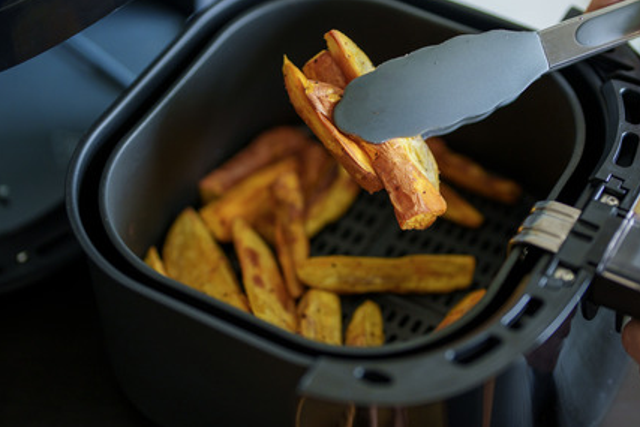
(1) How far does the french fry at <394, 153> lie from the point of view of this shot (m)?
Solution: 0.724 m
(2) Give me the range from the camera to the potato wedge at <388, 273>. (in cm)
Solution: 77.8 cm
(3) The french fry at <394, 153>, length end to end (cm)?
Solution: 9.8 cm
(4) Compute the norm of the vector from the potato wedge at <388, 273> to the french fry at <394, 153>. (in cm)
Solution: 8.0 cm
